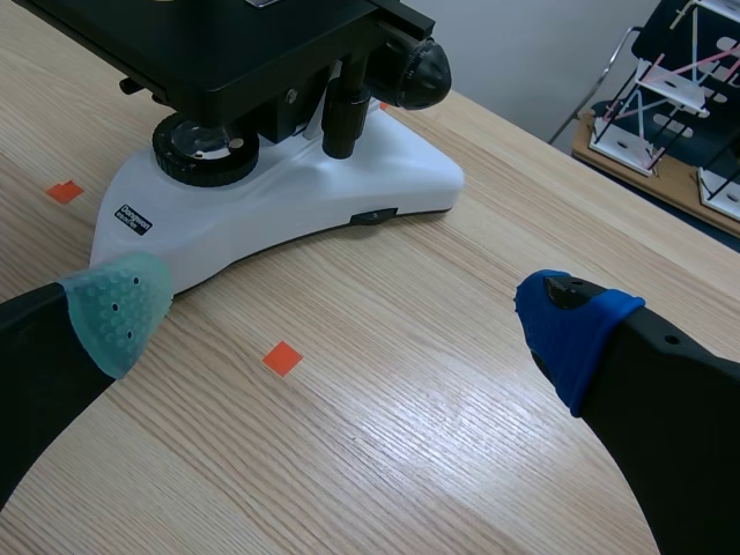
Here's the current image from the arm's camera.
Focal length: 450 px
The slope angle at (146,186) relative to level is 29 deg.
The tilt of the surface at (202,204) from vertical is 62 deg.
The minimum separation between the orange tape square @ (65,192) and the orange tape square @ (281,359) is 195 millimetres.
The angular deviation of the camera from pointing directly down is 36 deg.
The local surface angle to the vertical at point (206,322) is 90 deg.
